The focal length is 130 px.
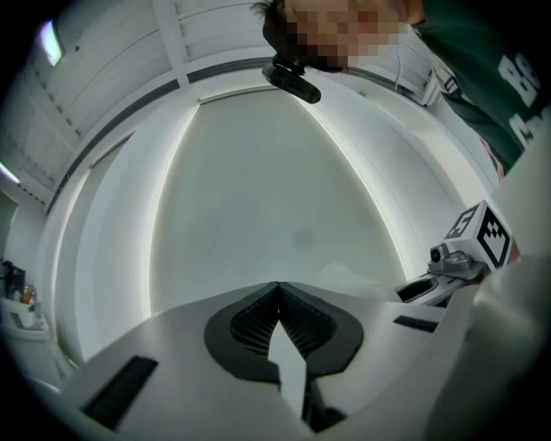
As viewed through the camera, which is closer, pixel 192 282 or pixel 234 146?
pixel 192 282

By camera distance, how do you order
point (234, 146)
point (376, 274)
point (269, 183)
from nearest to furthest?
1. point (376, 274)
2. point (269, 183)
3. point (234, 146)

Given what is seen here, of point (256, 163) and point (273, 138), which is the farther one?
point (273, 138)

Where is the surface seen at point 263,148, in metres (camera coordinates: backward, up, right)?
(-0.484, 0.287, -0.046)

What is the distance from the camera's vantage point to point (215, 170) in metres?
0.450

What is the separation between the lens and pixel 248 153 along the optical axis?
1.561 ft

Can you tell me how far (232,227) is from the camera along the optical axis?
354 millimetres

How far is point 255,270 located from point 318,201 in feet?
0.853

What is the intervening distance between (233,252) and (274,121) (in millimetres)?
647

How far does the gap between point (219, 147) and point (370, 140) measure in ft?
1.924

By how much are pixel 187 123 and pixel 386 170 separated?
1.112m

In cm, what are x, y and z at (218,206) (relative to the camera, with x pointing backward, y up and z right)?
(-38.5, 4.2, -17.8)

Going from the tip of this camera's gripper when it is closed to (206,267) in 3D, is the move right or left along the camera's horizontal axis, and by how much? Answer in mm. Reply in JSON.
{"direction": "left", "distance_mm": 193}

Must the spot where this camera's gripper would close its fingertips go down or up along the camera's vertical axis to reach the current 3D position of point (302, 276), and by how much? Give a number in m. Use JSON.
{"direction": "down", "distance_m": 0.081}

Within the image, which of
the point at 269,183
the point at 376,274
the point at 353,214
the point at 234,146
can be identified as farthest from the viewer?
the point at 234,146

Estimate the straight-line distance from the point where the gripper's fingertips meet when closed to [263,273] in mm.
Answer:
210

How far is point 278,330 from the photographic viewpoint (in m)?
0.244

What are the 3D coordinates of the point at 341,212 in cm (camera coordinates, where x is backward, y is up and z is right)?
(-35.5, 2.2, 19.2)

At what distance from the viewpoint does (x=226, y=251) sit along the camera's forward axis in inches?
12.89

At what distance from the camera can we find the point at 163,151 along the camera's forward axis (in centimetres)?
46.7

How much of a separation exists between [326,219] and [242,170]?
1.067 ft

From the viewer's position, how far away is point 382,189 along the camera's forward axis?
320 millimetres

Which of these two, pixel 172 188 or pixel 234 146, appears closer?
pixel 172 188

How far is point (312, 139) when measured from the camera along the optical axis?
19.70 inches

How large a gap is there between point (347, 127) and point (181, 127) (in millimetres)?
915

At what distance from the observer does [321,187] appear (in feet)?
1.290

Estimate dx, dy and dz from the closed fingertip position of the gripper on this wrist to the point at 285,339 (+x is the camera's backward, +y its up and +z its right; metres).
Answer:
(-0.126, -0.223, 0.015)
